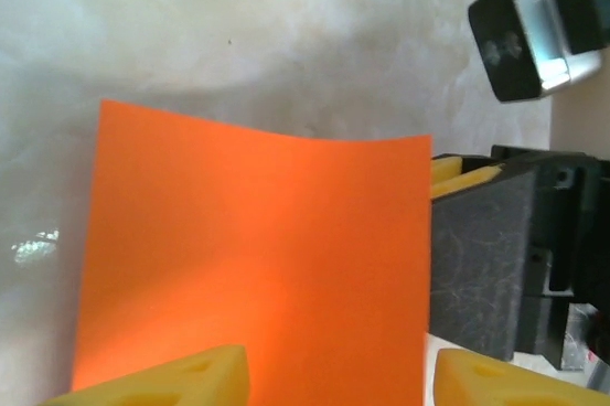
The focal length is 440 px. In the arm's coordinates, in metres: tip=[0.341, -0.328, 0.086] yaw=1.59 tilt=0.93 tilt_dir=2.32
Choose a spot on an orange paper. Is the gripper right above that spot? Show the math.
Orange paper: at (276, 244)
Going straight down, the gripper lands at: (195, 328)
Gap right in the picture: about 0.009 m
Gap up in the picture: about 0.027 m
Picture right, in the arm's axes = (cos(yaw), sin(yaw)) = (cos(1.59), sin(1.59)) = (-0.019, 1.000)
Picture up, in the arm's axes = (-sin(yaw), cos(yaw)) = (-1.000, -0.019)
Move = gap right * picture right + gap up * picture up = 0.009 * (-0.019, 1.000) + 0.027 * (-1.000, -0.019) = (-0.027, 0.008) m
Goal = tip + move = (0.341, -0.328) + (-0.027, 0.008) = (0.314, -0.320) m
Distance to move = sqrt((-0.027)^2 + 0.008^2) = 0.028 m
Lined up (within 0.02 m)? 0.028 >= 0.02, so no
